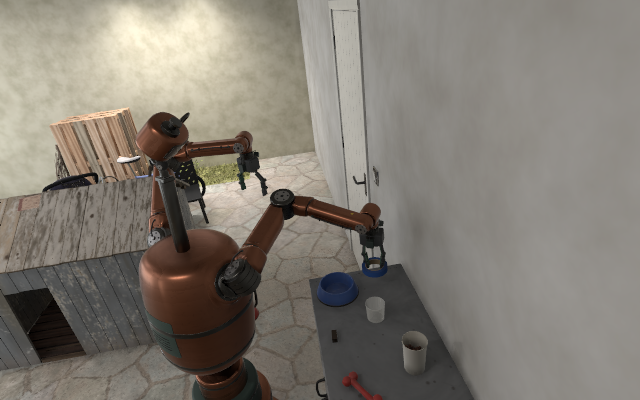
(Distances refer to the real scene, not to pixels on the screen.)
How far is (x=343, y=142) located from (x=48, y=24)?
169.07 inches

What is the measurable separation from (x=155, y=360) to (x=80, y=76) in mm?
4167

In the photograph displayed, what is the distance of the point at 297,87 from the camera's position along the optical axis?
216.89 inches

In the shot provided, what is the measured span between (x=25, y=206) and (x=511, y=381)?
2.96 meters

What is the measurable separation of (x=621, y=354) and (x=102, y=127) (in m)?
5.24

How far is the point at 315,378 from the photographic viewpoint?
7.830 feet

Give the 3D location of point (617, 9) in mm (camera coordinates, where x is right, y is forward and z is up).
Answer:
(397, 516, 254)

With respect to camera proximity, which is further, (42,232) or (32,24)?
(32,24)

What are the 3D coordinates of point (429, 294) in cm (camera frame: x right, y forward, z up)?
(42.7, 150.5, -36.8)

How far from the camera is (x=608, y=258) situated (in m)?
0.60

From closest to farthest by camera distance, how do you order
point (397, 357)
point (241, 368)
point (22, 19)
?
point (397, 357) < point (241, 368) < point (22, 19)

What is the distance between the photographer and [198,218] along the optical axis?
4427 mm

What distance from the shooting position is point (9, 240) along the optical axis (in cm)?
245.2

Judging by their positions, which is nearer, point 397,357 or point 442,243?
point 442,243

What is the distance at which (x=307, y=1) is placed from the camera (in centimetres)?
392.5

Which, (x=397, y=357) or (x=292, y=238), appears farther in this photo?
(x=292, y=238)

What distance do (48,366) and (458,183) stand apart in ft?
10.04

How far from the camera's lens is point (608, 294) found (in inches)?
23.99

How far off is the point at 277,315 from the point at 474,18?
98.28 inches

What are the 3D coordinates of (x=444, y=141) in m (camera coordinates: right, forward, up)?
(0.366, 1.136, 0.172)

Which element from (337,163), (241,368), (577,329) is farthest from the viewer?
(337,163)

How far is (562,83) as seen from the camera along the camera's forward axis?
2.083ft

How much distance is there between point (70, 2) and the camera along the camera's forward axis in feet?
15.42
